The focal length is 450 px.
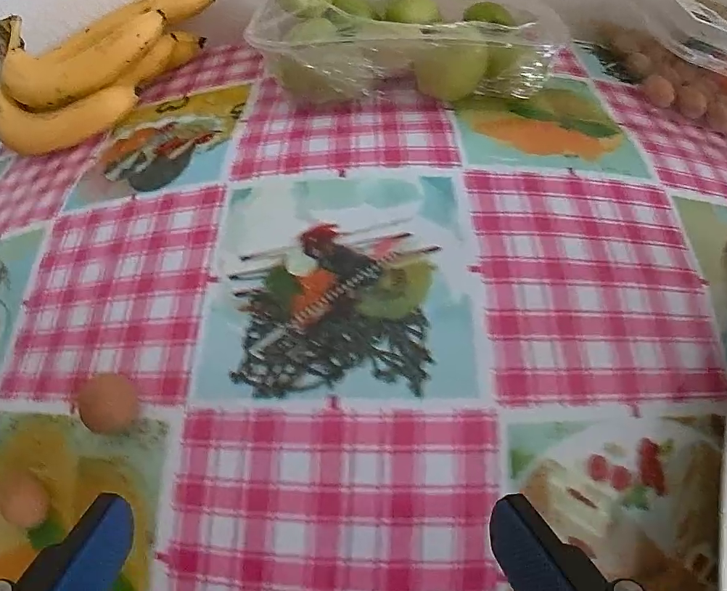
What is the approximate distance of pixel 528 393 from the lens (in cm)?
16.1

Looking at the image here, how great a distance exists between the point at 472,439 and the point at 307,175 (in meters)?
0.15

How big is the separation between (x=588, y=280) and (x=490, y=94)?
132mm

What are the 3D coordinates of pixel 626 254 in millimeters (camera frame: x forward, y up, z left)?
(191, 25, -129)

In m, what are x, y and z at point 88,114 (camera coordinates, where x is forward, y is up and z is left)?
(0.271, 0.148, 0.199)

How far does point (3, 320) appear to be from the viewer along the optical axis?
204mm

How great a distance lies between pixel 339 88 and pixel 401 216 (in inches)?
3.77

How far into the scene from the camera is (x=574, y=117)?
0.25 m

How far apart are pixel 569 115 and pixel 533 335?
0.17 meters

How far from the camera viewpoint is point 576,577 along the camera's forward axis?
6.6 centimetres

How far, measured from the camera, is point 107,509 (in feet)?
0.27

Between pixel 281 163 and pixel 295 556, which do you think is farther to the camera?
pixel 281 163

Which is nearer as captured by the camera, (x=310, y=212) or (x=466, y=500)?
(x=466, y=500)

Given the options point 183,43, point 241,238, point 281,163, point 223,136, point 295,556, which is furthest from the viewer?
point 183,43

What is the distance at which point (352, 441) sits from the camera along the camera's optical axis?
0.16 meters

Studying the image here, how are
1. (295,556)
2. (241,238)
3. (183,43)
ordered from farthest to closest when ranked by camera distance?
(183,43) > (241,238) > (295,556)

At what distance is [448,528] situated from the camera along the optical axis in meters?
0.14

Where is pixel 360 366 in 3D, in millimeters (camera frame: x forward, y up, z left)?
(172, -27, 1)

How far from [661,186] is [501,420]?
17.7 cm

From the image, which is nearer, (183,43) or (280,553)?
(280,553)

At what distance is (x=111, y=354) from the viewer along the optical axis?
0.602 ft

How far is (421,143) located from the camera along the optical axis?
0.23m

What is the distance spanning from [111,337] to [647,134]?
1.122ft
